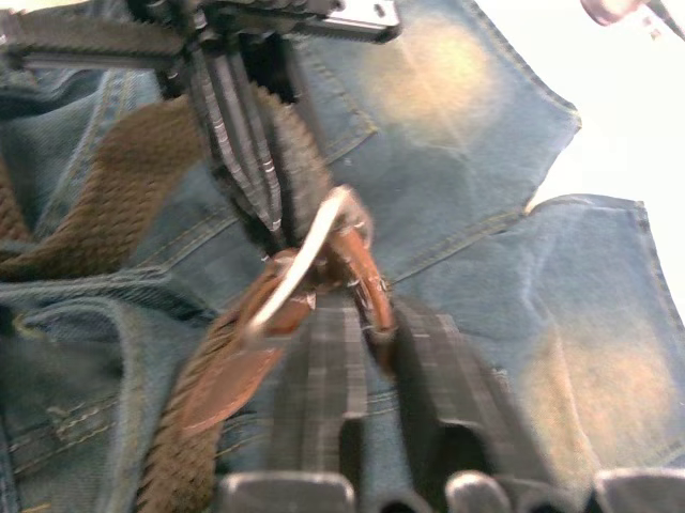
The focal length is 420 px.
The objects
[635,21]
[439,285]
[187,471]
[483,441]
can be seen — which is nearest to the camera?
[483,441]

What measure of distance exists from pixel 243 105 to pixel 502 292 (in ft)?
0.66

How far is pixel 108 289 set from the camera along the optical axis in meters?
0.15

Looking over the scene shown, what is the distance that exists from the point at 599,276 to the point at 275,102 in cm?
28.2

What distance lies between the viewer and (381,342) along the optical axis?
8.7cm

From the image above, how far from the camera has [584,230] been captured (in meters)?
0.31

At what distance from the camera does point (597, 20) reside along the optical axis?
443mm

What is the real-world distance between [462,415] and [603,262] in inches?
12.02

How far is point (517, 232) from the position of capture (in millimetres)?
284

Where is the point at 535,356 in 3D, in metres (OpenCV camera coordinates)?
(0.120, 0.063, 0.260)

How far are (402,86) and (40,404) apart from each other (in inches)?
10.68

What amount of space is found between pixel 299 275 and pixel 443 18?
1.042ft

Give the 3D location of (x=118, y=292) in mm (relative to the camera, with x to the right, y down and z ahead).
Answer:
(-83, 14, 154)

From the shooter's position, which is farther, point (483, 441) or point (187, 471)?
point (187, 471)

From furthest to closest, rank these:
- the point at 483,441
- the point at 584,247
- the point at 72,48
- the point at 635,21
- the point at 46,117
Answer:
the point at 635,21 → the point at 584,247 → the point at 46,117 → the point at 72,48 → the point at 483,441

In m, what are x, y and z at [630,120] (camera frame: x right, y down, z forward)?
(0.289, -0.136, 0.416)

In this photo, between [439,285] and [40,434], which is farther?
[439,285]

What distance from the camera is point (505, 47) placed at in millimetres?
359

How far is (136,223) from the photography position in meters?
0.18

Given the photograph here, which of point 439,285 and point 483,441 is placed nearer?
point 483,441

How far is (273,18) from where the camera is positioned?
124 millimetres

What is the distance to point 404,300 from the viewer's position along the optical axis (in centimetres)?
9.3

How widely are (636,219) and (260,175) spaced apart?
13.81 inches
